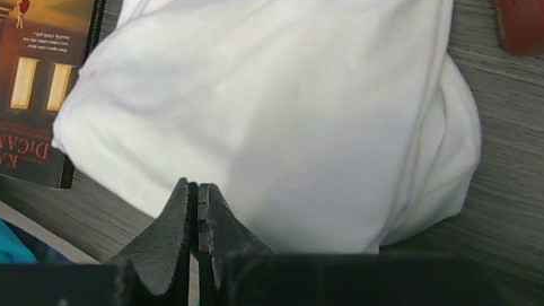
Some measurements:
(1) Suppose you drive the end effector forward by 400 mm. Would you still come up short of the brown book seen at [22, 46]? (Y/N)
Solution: N
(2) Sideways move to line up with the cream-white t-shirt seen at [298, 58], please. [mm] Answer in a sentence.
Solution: Relative to the jaws, the side-to-side position of the cream-white t-shirt seen at [298, 58] is 55 mm right.
